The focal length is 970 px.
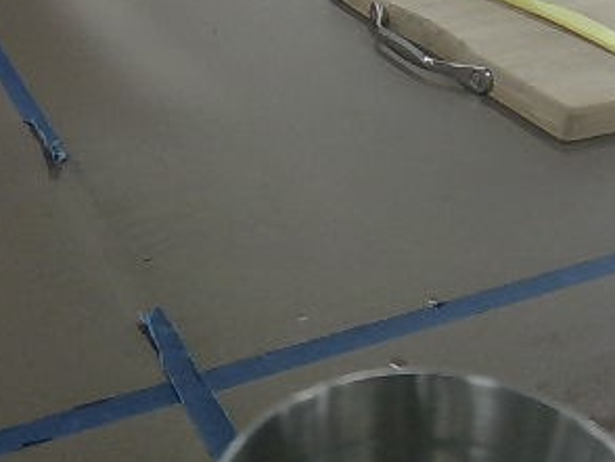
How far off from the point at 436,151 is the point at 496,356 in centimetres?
14.4

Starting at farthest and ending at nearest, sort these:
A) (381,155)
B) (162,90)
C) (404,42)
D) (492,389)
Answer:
(404,42), (162,90), (381,155), (492,389)

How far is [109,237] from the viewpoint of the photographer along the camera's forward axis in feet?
1.192

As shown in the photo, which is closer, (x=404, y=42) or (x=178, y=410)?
(x=178, y=410)

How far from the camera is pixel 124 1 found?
1.954ft

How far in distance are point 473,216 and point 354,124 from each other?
93 mm

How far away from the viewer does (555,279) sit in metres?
0.348

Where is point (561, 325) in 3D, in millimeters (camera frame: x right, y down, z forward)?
(85, 32, 325)

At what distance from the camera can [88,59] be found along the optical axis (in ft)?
1.678

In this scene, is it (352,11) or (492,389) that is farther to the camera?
(352,11)

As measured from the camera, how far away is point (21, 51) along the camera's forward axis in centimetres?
52.0

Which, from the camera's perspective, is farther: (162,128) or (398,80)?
(398,80)

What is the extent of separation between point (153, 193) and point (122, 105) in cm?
8.7

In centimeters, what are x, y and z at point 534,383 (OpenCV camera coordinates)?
(7.0, 4.7, 29.8)

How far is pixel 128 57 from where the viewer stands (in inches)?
20.31

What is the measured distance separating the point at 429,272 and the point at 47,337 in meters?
0.134

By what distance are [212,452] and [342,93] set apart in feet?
0.841

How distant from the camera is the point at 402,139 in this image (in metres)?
0.442

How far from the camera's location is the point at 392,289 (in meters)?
0.340

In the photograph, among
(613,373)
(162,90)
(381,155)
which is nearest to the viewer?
(613,373)

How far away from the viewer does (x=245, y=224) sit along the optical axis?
1.230ft

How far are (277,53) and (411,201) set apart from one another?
171 millimetres

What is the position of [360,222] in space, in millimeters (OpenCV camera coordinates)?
(21, -3, 377)
